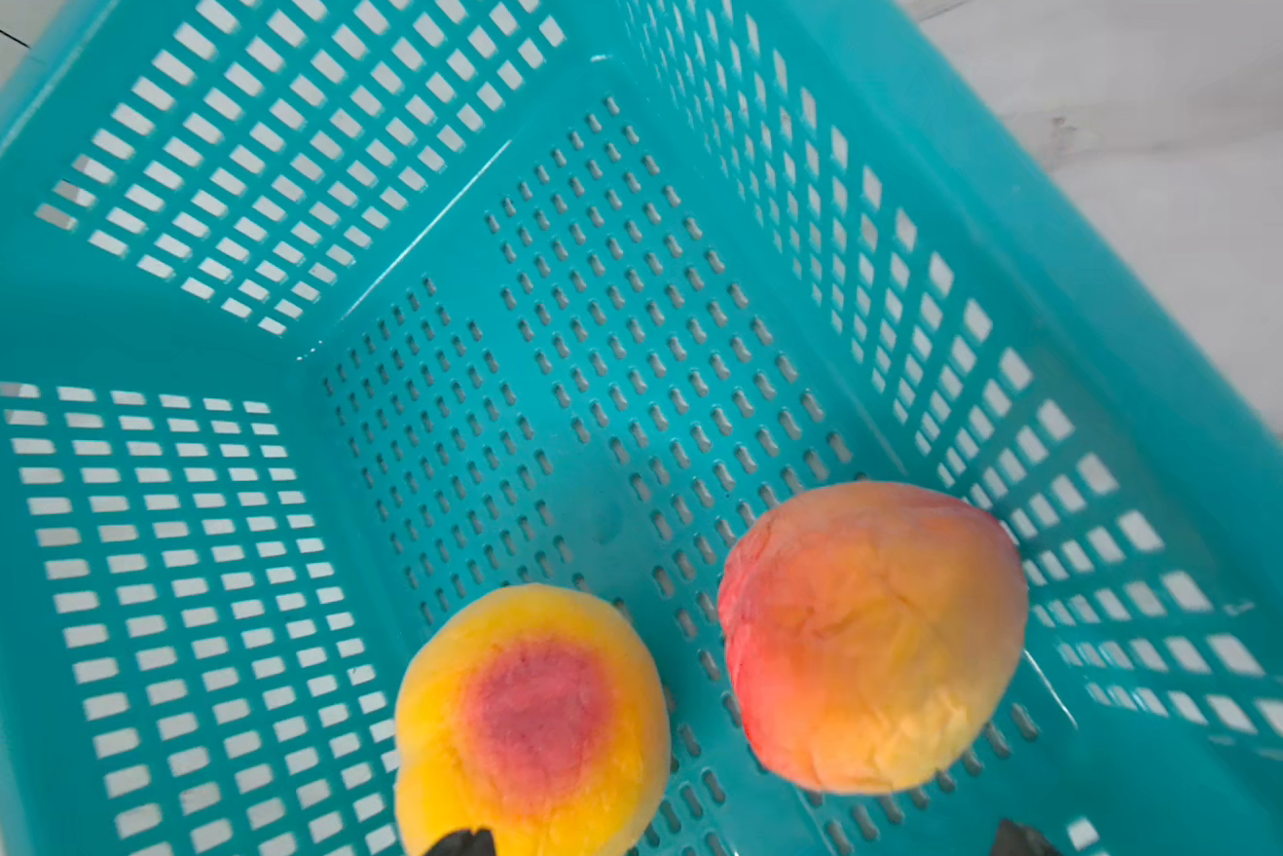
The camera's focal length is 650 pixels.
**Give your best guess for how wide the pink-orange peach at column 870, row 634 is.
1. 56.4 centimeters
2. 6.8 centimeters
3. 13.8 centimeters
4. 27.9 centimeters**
2

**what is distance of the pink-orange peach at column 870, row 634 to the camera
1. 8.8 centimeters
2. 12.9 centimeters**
2

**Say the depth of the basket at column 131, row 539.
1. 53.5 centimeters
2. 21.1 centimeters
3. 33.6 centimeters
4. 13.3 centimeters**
2

